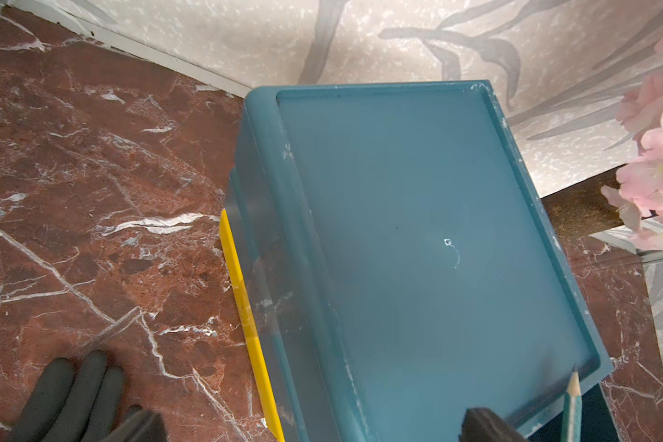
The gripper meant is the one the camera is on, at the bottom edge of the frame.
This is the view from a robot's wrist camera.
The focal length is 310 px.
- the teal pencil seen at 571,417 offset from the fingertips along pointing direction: 5 centimetres.
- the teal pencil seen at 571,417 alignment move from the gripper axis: 15 centimetres to the right, 7 centimetres down.
